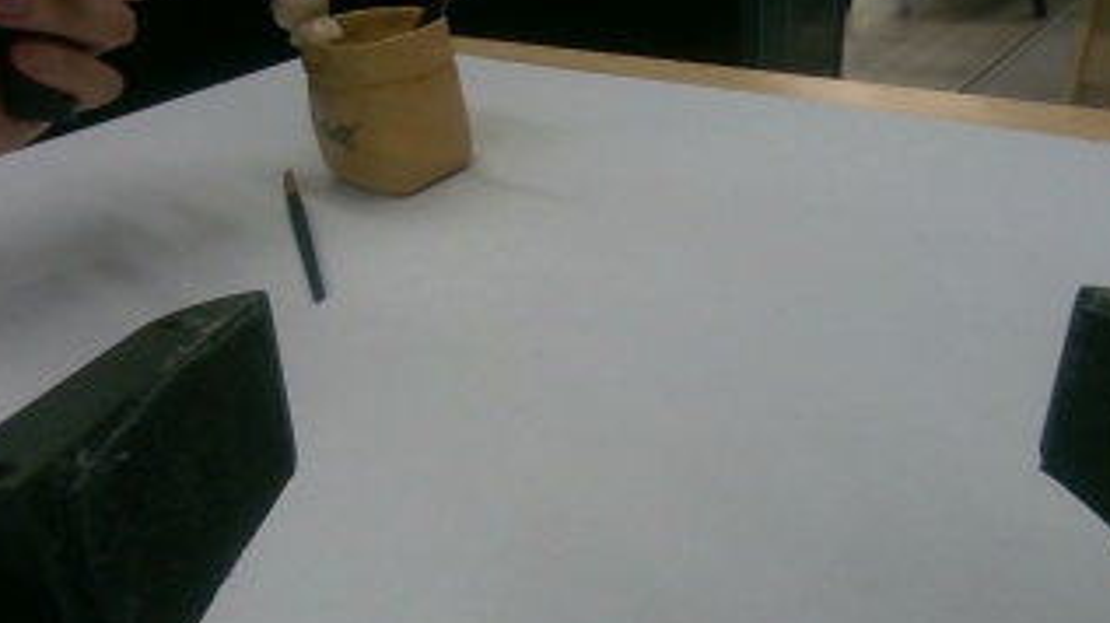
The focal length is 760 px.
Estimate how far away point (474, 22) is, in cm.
157.0
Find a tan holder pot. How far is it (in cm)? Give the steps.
Position in the image: (386, 110)
Edges: (312, 117), (459, 88)
Apparent size = √((459 - 312)² + (117 - 88)²) = 150 px
True size ≈ 7.7 cm
Depth = focal length · true size / apparent size = 760 · 7.7 / 150 = 39.0 cm
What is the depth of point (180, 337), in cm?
7.6
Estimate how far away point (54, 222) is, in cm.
41.4
